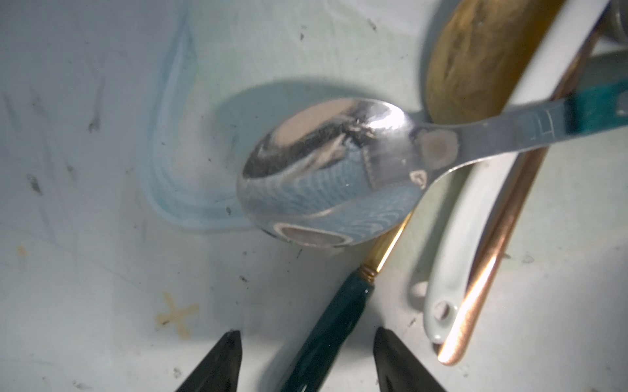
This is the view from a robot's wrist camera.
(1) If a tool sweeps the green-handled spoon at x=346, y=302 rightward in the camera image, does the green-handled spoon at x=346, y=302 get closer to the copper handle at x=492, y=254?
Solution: Yes.
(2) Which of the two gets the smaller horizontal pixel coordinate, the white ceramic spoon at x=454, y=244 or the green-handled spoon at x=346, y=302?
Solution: The green-handled spoon.
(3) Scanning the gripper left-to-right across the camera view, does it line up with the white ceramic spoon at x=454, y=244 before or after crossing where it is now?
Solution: After.
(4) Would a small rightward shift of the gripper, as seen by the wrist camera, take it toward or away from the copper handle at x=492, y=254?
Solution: Toward.
